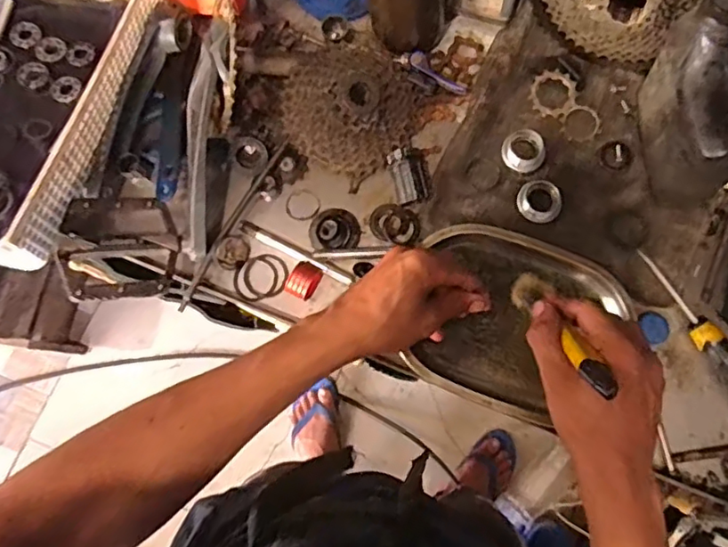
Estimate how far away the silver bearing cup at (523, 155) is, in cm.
58.5
